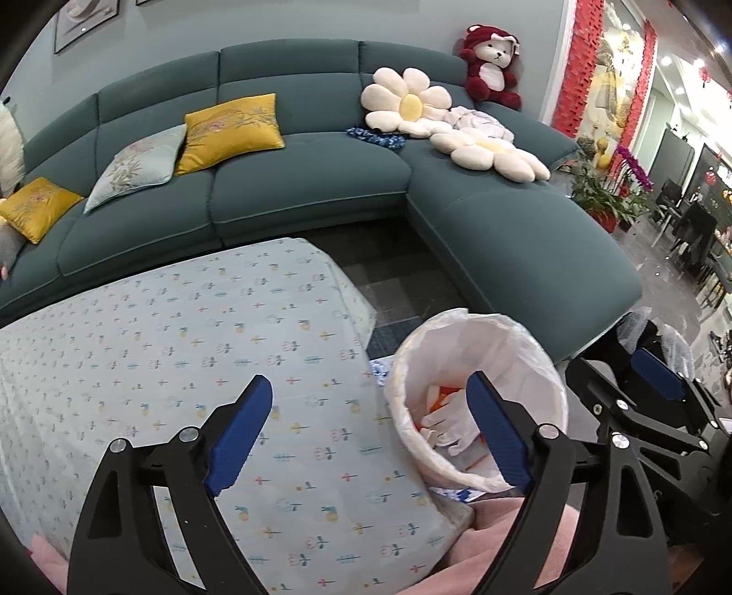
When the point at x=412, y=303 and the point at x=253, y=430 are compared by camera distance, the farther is the point at x=412, y=303.
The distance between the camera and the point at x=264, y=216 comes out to 82 centimeters.
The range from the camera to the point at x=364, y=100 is 113 centimeters.
